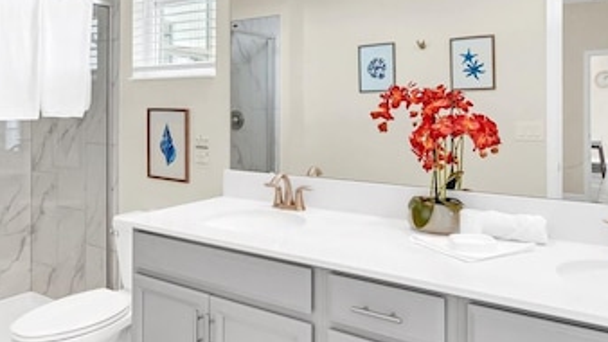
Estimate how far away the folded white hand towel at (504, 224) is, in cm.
155.6
